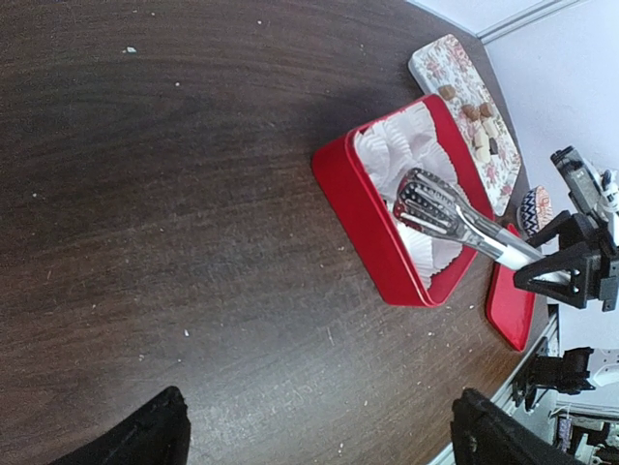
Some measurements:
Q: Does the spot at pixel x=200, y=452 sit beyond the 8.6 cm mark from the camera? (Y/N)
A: Y.
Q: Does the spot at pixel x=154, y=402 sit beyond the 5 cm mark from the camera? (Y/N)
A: Y.
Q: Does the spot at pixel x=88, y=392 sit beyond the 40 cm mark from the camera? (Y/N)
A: N.
